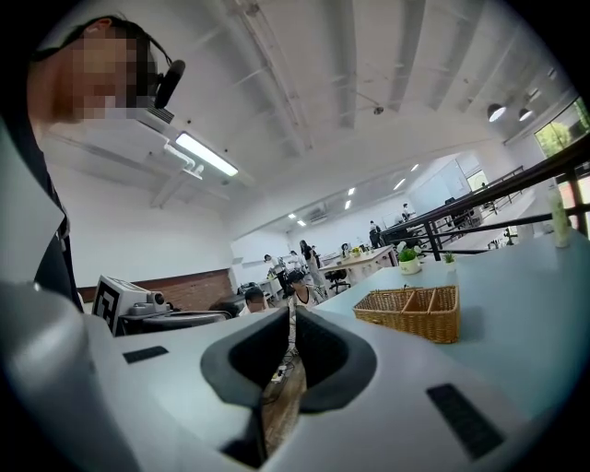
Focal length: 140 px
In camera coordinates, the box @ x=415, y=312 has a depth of 0.25 metres.
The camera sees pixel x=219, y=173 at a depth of 2.56 metres.
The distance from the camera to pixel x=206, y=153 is 1.58 metres.
